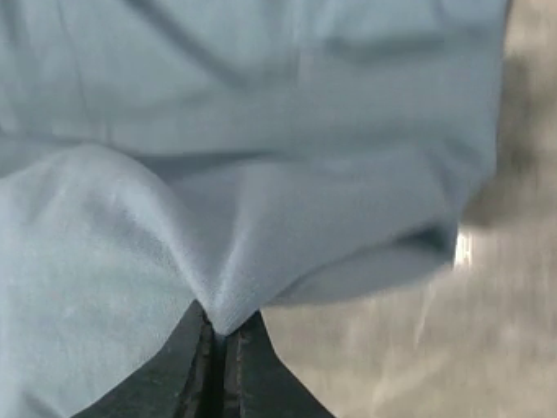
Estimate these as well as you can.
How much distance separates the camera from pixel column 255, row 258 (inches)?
About 5.8 inches from the camera.

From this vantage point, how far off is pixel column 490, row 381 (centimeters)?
That's 26.9 centimeters.

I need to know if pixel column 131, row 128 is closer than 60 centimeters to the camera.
yes

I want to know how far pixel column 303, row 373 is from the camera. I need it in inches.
Depth: 12.3 inches.

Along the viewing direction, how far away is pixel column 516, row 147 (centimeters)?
24.7 centimeters or so.

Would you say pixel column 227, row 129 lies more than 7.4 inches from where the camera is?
yes

